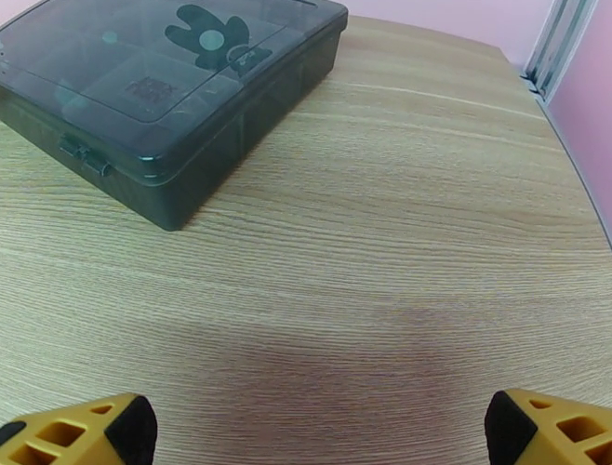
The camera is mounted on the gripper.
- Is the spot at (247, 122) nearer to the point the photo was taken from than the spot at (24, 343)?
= no
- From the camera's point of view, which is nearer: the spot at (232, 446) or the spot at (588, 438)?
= spot at (588, 438)
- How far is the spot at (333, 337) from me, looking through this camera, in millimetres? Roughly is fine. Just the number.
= 172
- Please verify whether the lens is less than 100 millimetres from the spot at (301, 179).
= no
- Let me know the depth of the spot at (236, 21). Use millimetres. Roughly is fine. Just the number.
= 222
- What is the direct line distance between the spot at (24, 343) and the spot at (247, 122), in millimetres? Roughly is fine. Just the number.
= 166
